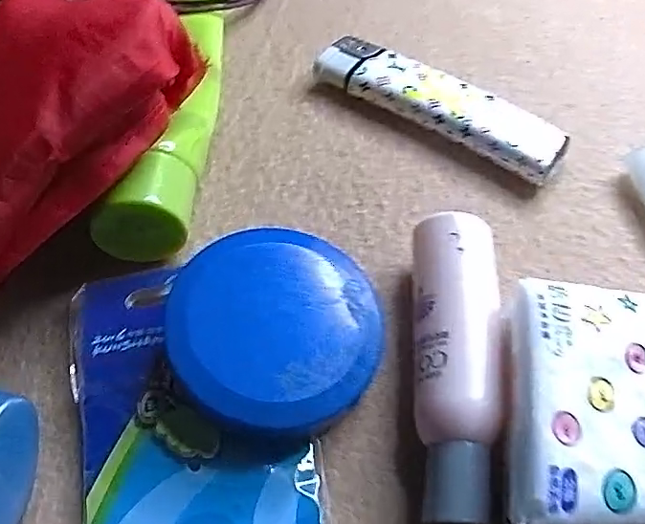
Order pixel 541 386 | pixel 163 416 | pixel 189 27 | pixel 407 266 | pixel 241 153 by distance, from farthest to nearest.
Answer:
pixel 189 27
pixel 241 153
pixel 407 266
pixel 163 416
pixel 541 386

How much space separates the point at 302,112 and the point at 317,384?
10.1 cm

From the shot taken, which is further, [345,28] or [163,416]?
[345,28]

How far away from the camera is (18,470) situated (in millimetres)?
122

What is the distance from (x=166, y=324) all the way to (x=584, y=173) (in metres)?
0.131

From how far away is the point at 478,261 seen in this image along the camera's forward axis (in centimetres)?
13.3

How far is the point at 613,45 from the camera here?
206 mm

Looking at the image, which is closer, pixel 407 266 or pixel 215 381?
pixel 215 381

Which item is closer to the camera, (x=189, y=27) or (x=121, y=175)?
(x=121, y=175)

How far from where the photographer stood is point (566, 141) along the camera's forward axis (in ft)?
0.543

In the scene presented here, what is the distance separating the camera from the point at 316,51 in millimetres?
208

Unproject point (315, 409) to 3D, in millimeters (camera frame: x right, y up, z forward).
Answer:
(-1, -31, 121)

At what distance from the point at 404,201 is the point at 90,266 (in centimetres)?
9.2

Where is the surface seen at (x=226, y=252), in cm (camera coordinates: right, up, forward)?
(-2.2, 0.2, 13.8)

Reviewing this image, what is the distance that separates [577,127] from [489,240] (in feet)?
0.242

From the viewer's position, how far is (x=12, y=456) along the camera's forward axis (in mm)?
120

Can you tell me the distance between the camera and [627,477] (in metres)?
0.097

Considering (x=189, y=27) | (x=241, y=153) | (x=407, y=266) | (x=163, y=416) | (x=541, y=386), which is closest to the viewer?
(x=541, y=386)

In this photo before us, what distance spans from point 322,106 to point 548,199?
76 millimetres

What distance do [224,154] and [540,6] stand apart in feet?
0.485

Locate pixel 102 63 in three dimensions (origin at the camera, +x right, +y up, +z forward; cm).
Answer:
(-4.6, 4.7, 12.2)

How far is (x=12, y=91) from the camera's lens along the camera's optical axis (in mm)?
125

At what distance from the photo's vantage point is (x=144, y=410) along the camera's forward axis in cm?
13.0
